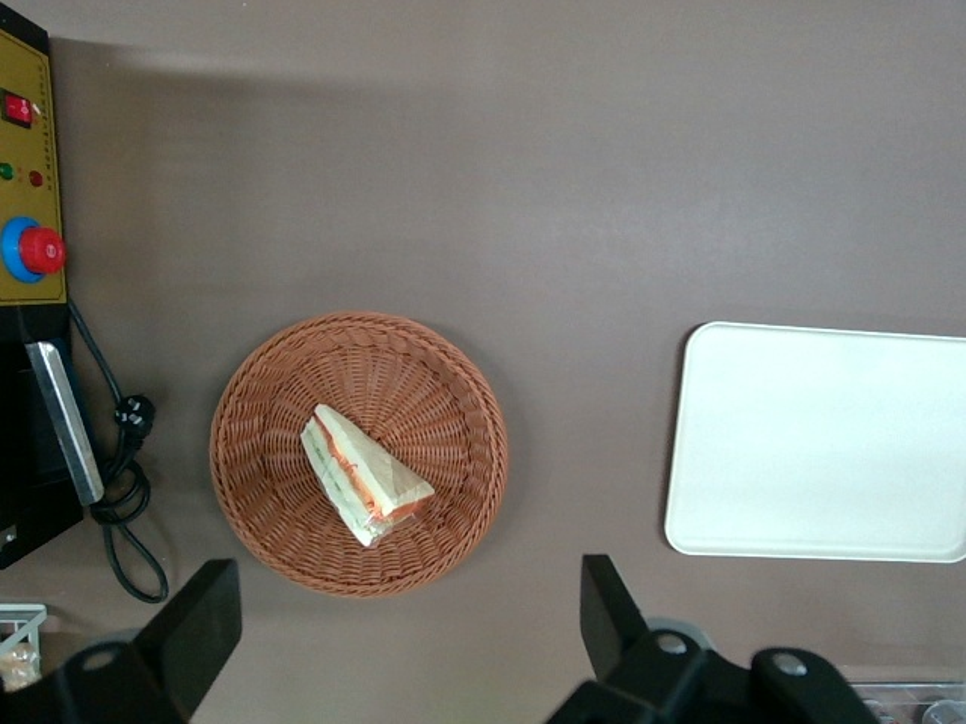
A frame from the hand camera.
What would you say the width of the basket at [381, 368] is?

~28.8 cm.

